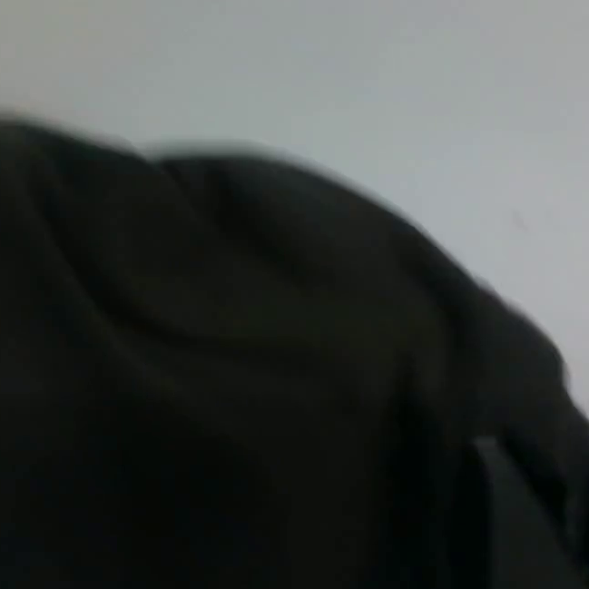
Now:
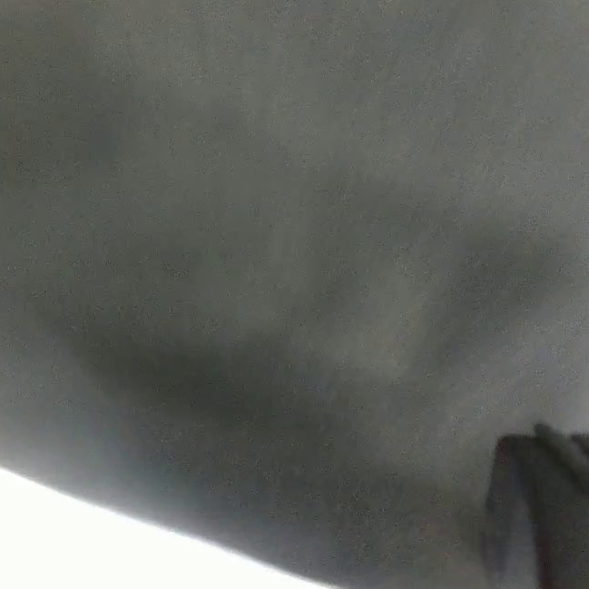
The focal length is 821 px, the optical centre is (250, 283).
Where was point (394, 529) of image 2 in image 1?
out of view
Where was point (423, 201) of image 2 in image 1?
out of view
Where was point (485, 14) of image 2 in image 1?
out of view
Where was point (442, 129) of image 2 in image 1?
out of view
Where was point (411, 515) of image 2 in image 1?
out of view
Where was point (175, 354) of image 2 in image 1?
out of view
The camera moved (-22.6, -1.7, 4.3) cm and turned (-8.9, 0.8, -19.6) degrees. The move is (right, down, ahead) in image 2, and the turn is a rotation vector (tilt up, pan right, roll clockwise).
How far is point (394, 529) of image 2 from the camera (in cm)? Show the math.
Match in image 1: out of view, so can't triangulate
Depth by eye ≈ 19.5 cm
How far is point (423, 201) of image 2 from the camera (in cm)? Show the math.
Match in image 1: out of view, so can't triangulate
Depth by eye ≈ 18.1 cm
